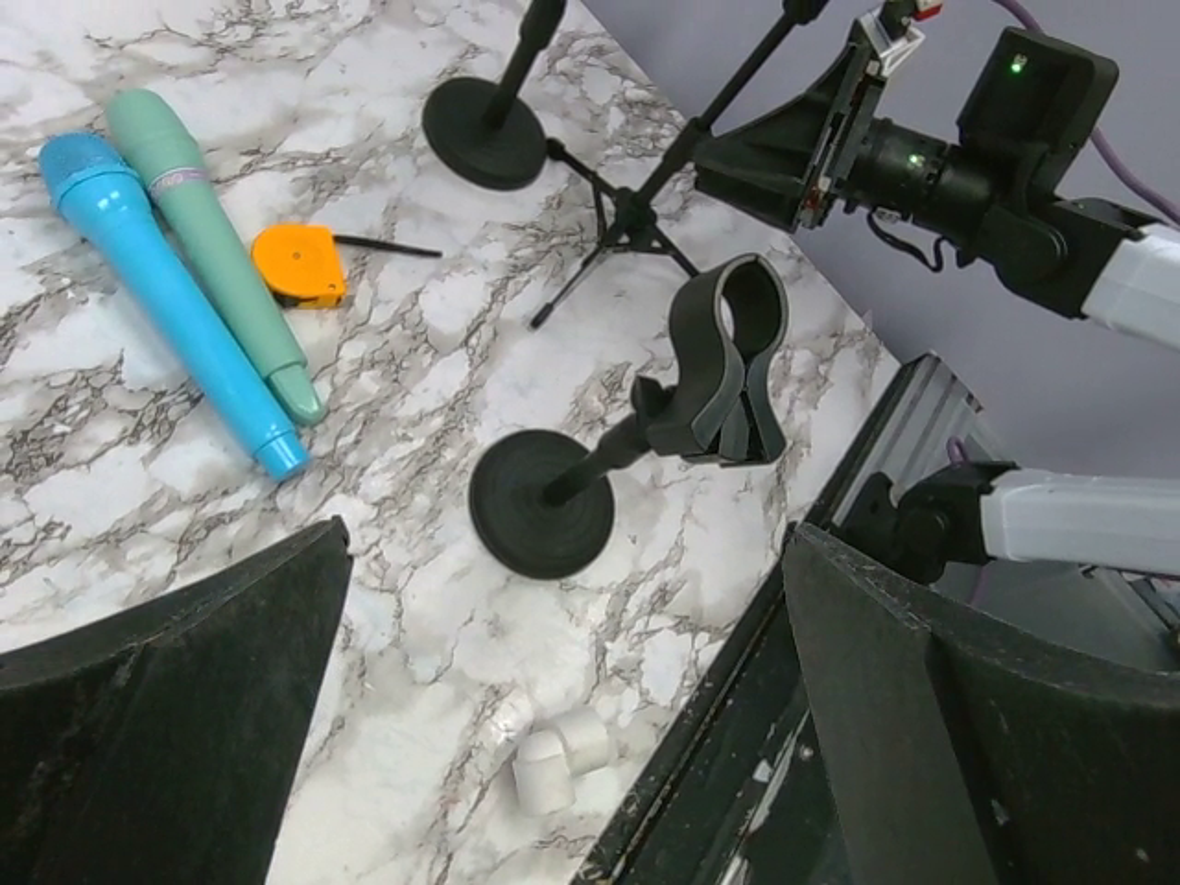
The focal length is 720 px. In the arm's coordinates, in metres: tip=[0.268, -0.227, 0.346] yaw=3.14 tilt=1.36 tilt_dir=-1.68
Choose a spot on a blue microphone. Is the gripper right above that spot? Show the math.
Blue microphone: pixel (96, 192)
Where the gripper would land: (326, 711)
Error right in the image ≈ -0.178 m
Error up in the image ≈ 0.267 m
Image right, in the arm's axes = (cos(yaw), sin(yaw)) = (cos(3.14), sin(3.14)) = (-1.000, 0.002)
Image up, in the arm's axes = (-sin(yaw), cos(yaw)) = (-0.002, -1.000)
Move = error right * image right + error up * image up = -0.178 * (-1.000, 0.002) + 0.267 * (-0.002, -1.000) = (0.177, -0.267) m
Target = tip + move = (0.268, -0.227) + (0.177, -0.267) = (0.445, -0.494) m
Distance to move = sqrt(0.177^2 + (-0.267)^2) = 0.320 m
Lined up (within 0.02 m)? 0.320 >= 0.02, so no
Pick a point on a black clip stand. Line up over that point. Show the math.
Black clip stand: pixel (542, 498)
Where the gripper would land: (326, 711)
Error right in the image ≈ 0.121 m
Error up in the image ≈ 0.145 m
Image right, in the arm's axes = (cos(yaw), sin(yaw)) = (cos(3.14), sin(3.14)) = (-1.000, 0.002)
Image up, in the arm's axes = (-sin(yaw), cos(yaw)) = (-0.002, -1.000)
Move = error right * image right + error up * image up = 0.121 * (-1.000, 0.002) + 0.145 * (-0.002, -1.000) = (-0.121, -0.145) m
Target = tip + move = (0.268, -0.227) + (-0.121, -0.145) = (0.147, -0.372) m
Distance to move = sqrt((-0.121)^2 + (-0.145)^2) = 0.189 m
Lined up before the move (within 0.02 m)? 0.189 >= 0.02, so no
